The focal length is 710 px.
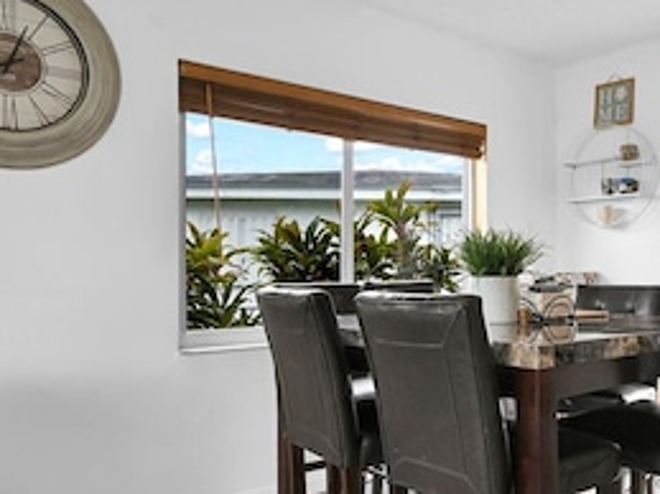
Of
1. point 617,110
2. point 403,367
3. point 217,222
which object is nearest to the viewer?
point 403,367

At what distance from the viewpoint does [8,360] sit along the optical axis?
9.42 ft

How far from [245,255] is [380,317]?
193 cm

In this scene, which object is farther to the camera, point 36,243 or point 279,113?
point 279,113

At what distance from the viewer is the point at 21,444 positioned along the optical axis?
288cm

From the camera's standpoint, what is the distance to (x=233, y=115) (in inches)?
139

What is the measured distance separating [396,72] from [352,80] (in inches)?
12.3

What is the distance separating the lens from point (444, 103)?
4193 mm

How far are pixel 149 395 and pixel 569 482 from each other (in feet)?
6.69

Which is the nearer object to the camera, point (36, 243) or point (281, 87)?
point (36, 243)

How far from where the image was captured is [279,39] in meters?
3.60

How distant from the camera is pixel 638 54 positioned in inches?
166

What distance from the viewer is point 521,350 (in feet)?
5.25

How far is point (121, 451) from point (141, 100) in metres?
1.47

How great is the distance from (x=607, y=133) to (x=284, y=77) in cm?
214

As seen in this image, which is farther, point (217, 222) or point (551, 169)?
point (551, 169)

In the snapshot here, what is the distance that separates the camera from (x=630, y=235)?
4201 mm

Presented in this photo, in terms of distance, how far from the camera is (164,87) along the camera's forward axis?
10.8 ft

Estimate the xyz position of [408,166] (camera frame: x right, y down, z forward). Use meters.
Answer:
(0.49, -0.46, 4.19)

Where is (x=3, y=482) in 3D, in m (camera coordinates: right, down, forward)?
(-1.18, 0.89, 2.84)

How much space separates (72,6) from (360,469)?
2.16 m

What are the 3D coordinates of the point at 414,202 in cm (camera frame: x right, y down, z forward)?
(52, -25, 415)

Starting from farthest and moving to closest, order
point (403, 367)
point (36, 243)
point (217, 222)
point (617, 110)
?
point (617, 110), point (217, 222), point (36, 243), point (403, 367)
